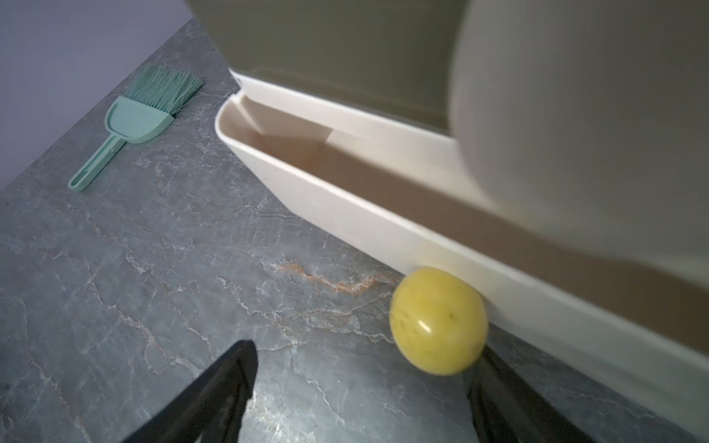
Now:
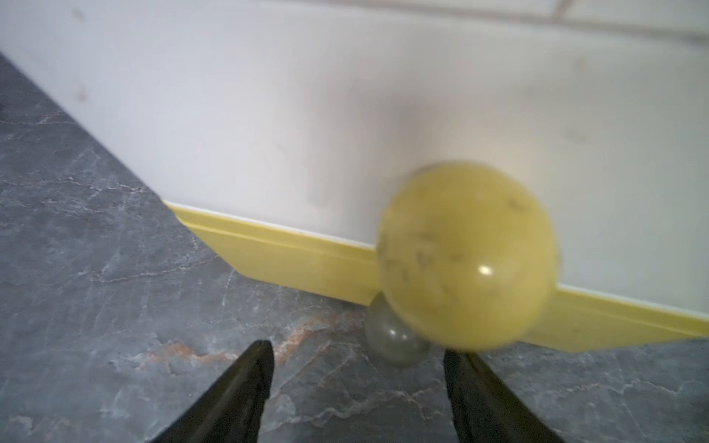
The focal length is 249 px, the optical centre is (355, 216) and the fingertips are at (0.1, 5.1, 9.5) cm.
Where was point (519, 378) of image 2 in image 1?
[536, 369]
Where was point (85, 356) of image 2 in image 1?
[249, 256]
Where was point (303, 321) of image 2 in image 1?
[373, 273]
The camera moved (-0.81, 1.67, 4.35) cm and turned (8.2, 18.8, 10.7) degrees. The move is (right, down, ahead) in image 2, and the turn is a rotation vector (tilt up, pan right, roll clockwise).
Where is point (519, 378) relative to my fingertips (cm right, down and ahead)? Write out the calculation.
Match in image 1: (536, 369)
Lens distortion: small
Corrected for the turn = (536, 369) rotated by (-8.2, -18.8, -10.7) degrees = (466, 362)
Parallax in x = 466 - 519 = -53 px
Pixels from centre = 466 - 355 = 111 px
Depth = (focal length * move right - pixels from centre * move ahead) / parallax = (249 * (-0.81) - 111 * 4.35) / (-53) = (-201.69 - 482.85) / (-53) = -684.54 / (-53) = 12.9 cm
Right of the camera ~ 8.5 cm
Down from the camera ~ 7.9 cm
From the fingertips = (right, down, depth) - fingertips = (8.5, 7.9, 12.9) - (0.1, 5.1, 9.5) = (8.4, 2.8, 3.4) cm
If I closed now, would that point be between the fingertips? no
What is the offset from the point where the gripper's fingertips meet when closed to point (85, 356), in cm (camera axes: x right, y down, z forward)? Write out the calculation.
Match in image 1: (249, 256)
Lens distortion: small
Corrected for the turn = (249, 256) rotated by (-8.2, -18.8, -10.7) degrees = (141, 342)
Parallax in x = 141 - 85 = 56 px
Pixels from centre = 141 - 355 = -214 px
Depth = (focal length * move right - pixels from centre * move ahead) / parallax = (249 * (-0.81) - (-214) * 4.35) / 56 = (-201.69 - (-930.9)) / 56 = 729.21 / 56 = 13.0 cm
Right of the camera ~ -14.1 cm
Down from the camera ~ 6.9 cm
From the fingertips = (right, down, depth) - fingertips = (-14.1, 6.9, 13.0) - (0.1, 5.1, 9.5) = (-14.2, 1.8, 3.5) cm
If I closed now, would that point be between the fingertips? no
